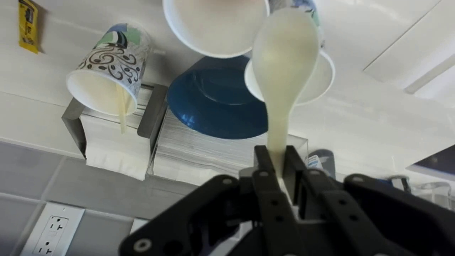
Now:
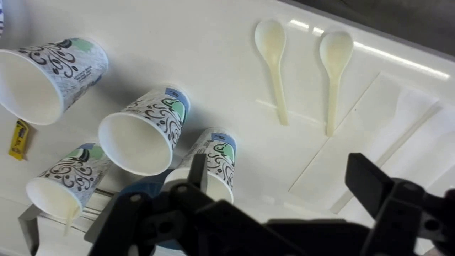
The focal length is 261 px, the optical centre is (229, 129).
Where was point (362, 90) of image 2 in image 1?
out of view
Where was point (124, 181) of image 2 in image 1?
[164, 71]
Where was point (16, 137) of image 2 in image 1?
[24, 23]
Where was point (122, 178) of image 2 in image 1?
[161, 68]
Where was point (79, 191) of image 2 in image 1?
[130, 83]
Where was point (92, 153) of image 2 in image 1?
[129, 37]
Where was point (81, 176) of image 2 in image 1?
[127, 66]
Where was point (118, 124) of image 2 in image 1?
out of view
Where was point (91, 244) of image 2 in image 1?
[147, 138]
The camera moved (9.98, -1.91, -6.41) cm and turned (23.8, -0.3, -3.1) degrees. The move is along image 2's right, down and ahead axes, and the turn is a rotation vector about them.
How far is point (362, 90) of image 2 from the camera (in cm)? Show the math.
Match in image 1: out of view, so can't triangulate
Depth by eye ~ 32.9 cm
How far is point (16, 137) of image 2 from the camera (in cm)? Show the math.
Match in image 1: (24, 23)
Lens distortion: small
Corrected for the turn = (24, 23) rotated by (-23.8, 0.3, 3.1) degrees = (45, 127)
Disparity in x = 45 - 16 = 29 px
Pixels from centre = 45 - 229 = -184 px
Depth = (focal length * move right - pixels from centre * move ahead) / disparity = (261 * 9.98 - (-184) * (-6.41)) / 29 = (2604.78 - 1179.44) / 29 = 1425.34 / 29 = 49.1 cm
